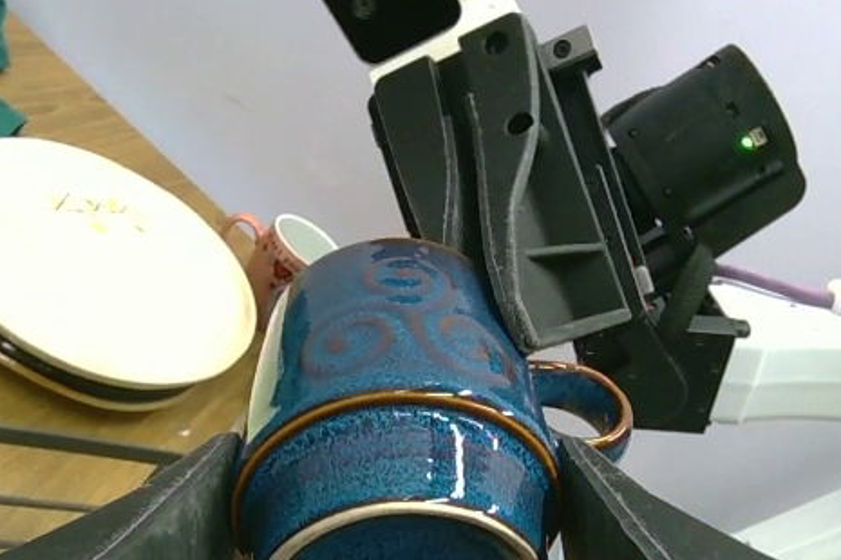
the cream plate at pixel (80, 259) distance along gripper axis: 26 centimeters.
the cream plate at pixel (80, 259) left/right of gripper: Left.
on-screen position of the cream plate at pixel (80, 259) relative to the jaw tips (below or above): Above.
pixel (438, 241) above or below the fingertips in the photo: Above.
